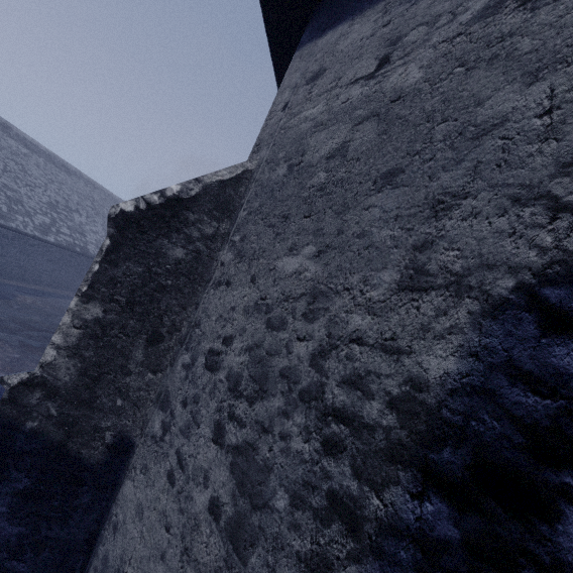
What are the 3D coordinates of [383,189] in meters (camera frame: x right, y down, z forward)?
(0.62, -0.62, 2.03)

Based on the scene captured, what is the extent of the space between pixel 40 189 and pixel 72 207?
2557 mm

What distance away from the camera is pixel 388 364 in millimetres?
1583

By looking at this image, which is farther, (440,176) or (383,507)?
(440,176)

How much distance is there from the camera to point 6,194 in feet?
61.1

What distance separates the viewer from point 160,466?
105 inches

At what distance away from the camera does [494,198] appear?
4.95ft

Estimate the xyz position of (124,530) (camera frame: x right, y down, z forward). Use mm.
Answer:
(-1348, 2032, 2711)

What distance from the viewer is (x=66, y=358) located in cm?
311

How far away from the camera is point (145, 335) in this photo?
10.5 feet

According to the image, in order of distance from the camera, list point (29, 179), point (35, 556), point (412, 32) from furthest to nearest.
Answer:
point (29, 179) > point (35, 556) > point (412, 32)

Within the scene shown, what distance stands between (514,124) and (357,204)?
90 centimetres

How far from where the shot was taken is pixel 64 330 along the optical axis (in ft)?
10.2

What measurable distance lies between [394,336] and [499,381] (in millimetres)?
484

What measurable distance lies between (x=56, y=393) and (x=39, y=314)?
14.2 meters

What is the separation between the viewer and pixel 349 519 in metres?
1.45

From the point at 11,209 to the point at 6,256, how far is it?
8.87 ft

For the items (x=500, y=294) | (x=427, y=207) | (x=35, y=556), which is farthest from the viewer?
(x=35, y=556)

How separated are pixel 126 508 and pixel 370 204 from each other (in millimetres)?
3203

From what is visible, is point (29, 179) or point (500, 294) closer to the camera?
point (500, 294)

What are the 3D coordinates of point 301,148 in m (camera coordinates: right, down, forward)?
(0.14, -1.26, 2.94)

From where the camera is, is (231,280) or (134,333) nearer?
(231,280)

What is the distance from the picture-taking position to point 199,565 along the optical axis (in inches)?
78.1
